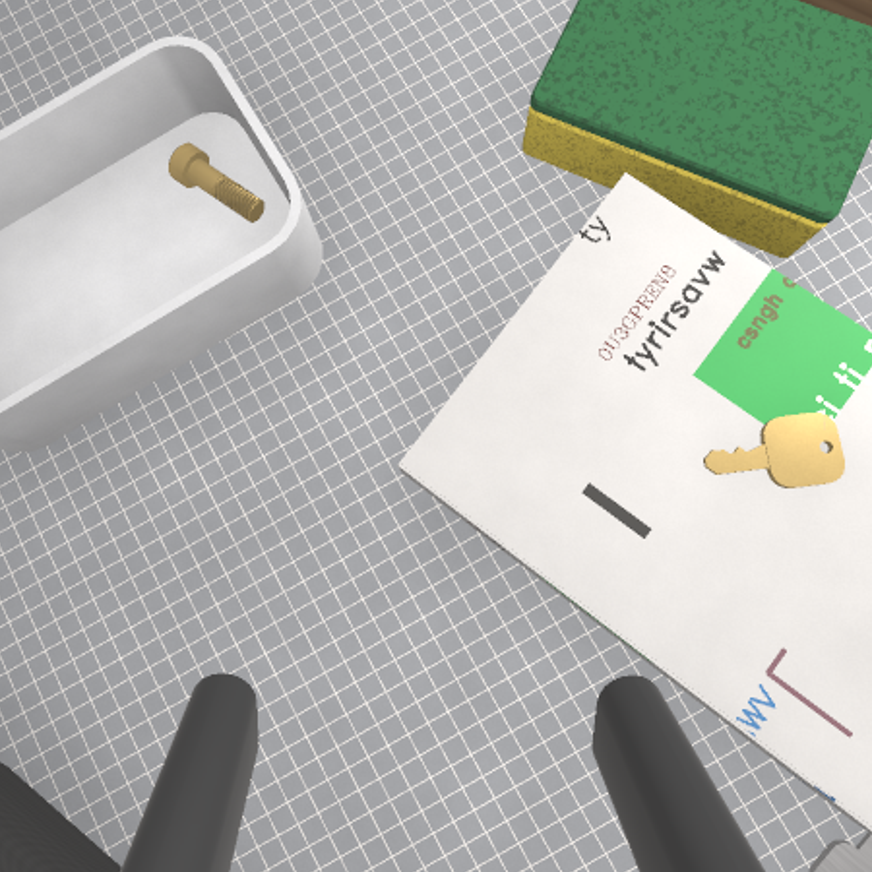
Query: Are the gripper fingertips closer than 50 cm to the tray at (76, 254)? (yes/no)
Result: Yes.
Query: Figure out the distance from the fingertips to the book at (745, 564).
Result: Roughly 13.6 cm.
Query: Am I to the right of the key at (789, 452), meaning I should slide left? (yes/no)
Result: No.
Query: Lateral offset, tool tip to the sponge at (716, 99)?
Result: 10.6 cm right.
Query: Based on this wrist cam shot, is the bolt at (214, 181) left of where the TCP is now? (yes/no)
Result: Yes.
Query: Which way is the key at (849, 869) from the gripper, left or right?
Result: Right.
